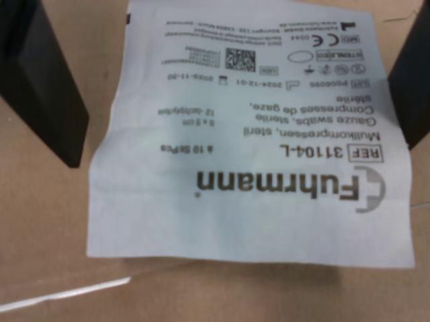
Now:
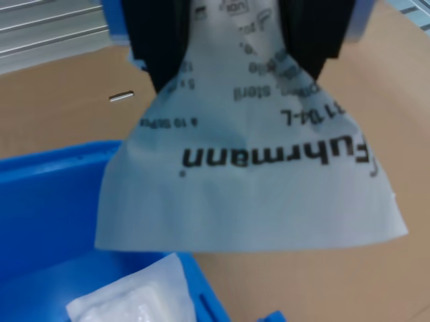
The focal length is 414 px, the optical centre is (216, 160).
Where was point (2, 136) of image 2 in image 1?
out of view
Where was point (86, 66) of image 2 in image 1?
out of view
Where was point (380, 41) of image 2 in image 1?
out of view
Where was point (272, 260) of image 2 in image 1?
out of view
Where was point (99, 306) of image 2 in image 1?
out of view
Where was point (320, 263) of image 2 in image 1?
out of view
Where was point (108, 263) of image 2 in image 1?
out of view
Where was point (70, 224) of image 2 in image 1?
out of view
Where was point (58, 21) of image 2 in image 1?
out of view
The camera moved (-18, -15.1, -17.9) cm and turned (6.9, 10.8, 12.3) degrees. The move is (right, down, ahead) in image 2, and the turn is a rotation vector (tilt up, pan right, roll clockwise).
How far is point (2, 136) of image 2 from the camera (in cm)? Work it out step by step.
In image 1: out of view, so can't triangulate
Depth by eye ~ 40.1 cm
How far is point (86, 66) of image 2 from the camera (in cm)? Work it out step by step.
In image 1: out of view, so can't triangulate
Depth by eye ~ 46.7 cm
